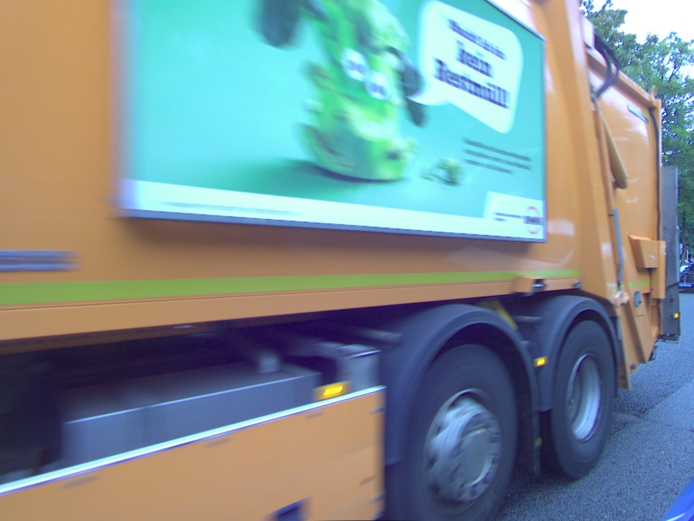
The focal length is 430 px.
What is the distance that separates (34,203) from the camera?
107 cm

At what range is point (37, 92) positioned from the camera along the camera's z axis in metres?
1.04

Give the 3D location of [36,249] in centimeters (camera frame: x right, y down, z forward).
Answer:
(-81, -3, 117)

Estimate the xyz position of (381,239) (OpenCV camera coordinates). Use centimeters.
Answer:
(13, -8, 160)

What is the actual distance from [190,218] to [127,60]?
1.51ft

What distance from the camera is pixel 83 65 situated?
3.98 feet

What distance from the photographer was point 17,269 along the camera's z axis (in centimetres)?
117

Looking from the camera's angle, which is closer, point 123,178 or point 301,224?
point 123,178

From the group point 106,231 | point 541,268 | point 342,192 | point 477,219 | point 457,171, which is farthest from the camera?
point 541,268

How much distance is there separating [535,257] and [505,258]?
0.31 m

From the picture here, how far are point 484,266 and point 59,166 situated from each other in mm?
1994

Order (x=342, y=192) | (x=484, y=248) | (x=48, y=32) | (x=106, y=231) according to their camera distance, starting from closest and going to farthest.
(x=48, y=32)
(x=106, y=231)
(x=342, y=192)
(x=484, y=248)

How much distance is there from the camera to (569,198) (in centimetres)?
294

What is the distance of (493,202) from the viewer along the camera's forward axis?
2136mm

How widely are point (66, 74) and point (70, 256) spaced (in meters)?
0.45

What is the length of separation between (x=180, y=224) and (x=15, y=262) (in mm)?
417

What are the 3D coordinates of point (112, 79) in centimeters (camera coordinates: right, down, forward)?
(-65, -49, 124)

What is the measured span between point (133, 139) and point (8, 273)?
0.44 m

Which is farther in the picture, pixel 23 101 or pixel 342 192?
pixel 342 192

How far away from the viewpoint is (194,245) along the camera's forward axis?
3.95 feet

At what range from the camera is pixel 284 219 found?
129 cm

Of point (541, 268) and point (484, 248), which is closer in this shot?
point (484, 248)

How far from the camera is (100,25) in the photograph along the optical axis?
3.87 feet
